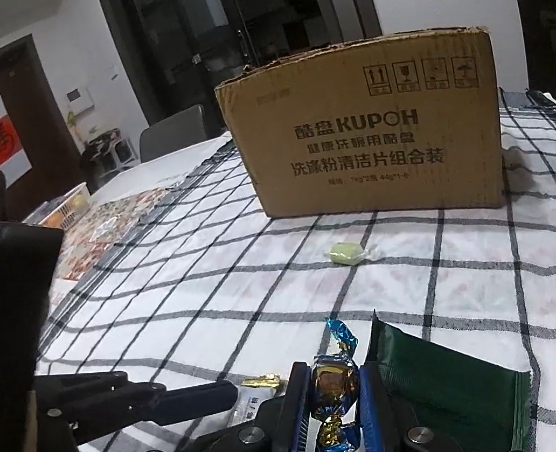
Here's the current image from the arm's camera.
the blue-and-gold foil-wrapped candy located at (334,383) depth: 4.2 in
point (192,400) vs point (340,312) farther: point (340,312)
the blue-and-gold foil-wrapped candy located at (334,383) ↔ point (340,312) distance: 4.2 in
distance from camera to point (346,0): 50.8 in
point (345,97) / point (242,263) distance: 6.8 in
